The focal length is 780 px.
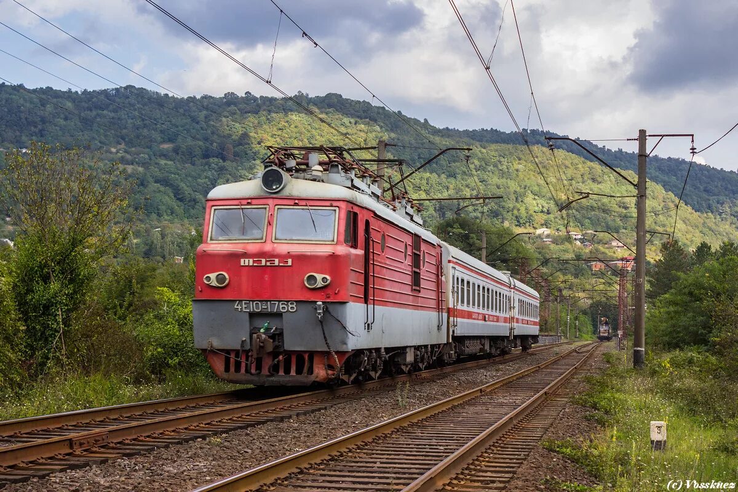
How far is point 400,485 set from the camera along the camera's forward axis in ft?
22.7

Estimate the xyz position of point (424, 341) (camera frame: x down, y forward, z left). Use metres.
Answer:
(2.26, 18.67, -1.33)

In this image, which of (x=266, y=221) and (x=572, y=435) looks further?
(x=266, y=221)

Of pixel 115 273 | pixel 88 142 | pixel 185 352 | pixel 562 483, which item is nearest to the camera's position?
pixel 562 483

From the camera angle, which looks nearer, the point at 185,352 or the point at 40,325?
the point at 40,325

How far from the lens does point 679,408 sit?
45.7ft

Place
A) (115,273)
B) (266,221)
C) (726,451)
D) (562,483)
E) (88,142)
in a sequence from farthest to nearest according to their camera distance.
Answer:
(88,142) → (115,273) → (266,221) → (726,451) → (562,483)

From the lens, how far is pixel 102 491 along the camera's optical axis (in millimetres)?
6410

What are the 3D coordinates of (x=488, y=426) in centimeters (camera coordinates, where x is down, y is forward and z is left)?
(251, 1089, -165)

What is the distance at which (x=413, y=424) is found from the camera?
10.9 m

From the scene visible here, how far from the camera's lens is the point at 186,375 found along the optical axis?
15.8 metres

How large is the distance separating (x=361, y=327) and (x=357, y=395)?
1541 millimetres

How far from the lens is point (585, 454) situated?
338 inches

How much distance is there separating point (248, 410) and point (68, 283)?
17.5 ft

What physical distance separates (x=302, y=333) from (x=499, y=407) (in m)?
3.66

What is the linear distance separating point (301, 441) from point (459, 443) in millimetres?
1879

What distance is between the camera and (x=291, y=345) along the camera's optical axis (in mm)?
12852

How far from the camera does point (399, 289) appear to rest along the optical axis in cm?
1614

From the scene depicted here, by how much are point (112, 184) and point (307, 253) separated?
9.99m

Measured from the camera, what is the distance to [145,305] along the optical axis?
35562mm

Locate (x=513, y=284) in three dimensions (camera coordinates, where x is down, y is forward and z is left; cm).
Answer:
(182, 3709, -686)

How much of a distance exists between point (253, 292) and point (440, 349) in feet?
32.3

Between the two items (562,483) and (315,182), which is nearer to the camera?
(562,483)
